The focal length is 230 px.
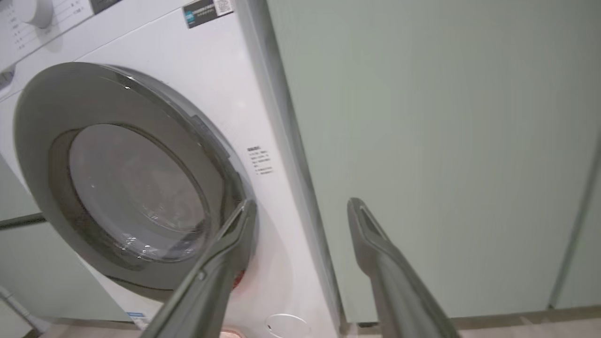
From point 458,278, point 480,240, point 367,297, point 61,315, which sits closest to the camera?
point 480,240

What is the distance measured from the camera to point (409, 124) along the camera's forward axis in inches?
12.95

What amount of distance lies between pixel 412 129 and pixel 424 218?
16.1 centimetres

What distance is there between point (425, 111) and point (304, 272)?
36.2cm

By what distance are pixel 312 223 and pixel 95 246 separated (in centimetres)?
50.0

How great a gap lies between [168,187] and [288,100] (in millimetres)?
310

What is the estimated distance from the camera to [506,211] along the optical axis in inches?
14.61

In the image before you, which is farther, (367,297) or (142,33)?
(367,297)

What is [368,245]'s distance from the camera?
0.264 ft

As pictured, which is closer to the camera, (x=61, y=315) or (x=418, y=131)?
(x=418, y=131)

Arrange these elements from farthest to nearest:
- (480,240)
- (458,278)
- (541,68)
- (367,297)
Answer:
(367,297)
(458,278)
(480,240)
(541,68)

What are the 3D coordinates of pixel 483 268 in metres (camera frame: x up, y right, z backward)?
(-0.154, 0.348, -0.429)

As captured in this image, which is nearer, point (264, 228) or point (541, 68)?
point (541, 68)

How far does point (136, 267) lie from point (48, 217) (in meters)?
0.210

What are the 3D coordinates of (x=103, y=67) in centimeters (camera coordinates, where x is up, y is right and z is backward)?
(16.3, -26.6, -29.4)

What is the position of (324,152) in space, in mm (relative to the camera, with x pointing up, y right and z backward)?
(57, 36, -364)

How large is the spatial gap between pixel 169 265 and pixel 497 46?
68.2 cm

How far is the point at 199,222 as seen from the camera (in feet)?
1.605

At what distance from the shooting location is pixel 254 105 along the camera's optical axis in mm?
331

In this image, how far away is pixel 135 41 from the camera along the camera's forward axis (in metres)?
0.313

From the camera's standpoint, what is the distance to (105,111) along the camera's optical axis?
345 millimetres

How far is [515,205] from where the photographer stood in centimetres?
36.5

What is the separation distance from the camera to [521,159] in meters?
0.331
